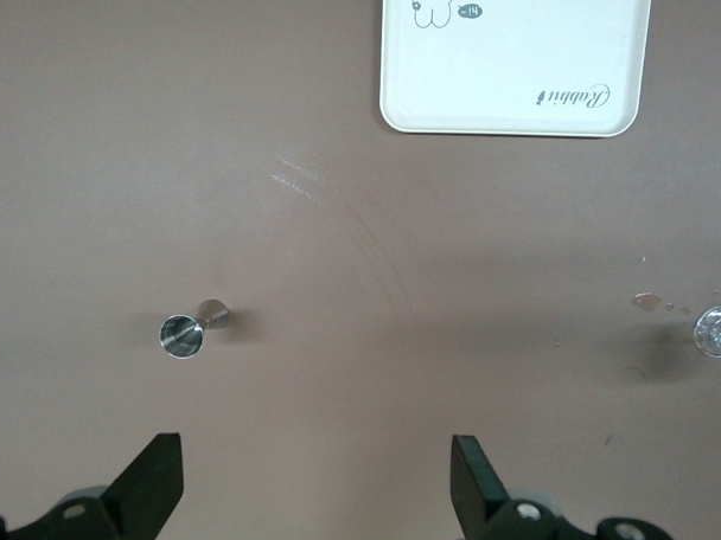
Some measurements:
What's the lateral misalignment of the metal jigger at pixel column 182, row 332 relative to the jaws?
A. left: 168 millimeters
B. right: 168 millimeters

A. left: 168 millimeters

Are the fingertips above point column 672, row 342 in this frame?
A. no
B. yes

A. no

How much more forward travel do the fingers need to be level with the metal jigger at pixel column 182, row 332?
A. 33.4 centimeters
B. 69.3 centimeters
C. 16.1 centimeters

A. 33.4 centimeters

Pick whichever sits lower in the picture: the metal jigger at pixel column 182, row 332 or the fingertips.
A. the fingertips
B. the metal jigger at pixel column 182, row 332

A. the fingertips

